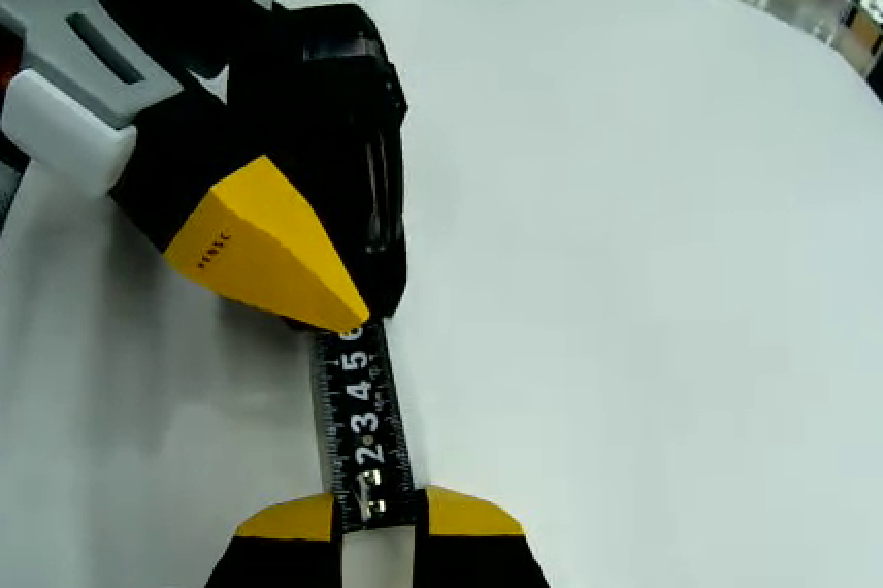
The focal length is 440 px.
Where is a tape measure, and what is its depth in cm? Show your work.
Position in the image: (364, 446)
Edges: (320, 435), (401, 420)
Apparent span = sqrt((401 - 320)^2 + (435 - 420)^2) = 82 px
Actual span ≈ 2.3 cm
Depth = focal length * actual span / apparent span = 440 * 2.3 / 82 = 12.3 cm
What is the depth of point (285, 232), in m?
0.101
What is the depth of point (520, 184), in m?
0.183
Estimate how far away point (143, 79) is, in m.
0.091
